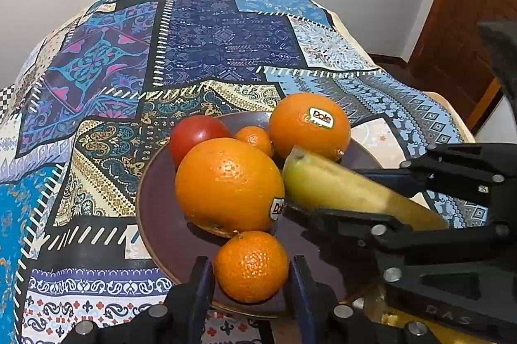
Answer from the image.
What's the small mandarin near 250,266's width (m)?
0.036 meters

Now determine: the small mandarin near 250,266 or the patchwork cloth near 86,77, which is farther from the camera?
The patchwork cloth

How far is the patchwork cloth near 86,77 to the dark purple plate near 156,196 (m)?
0.251 meters

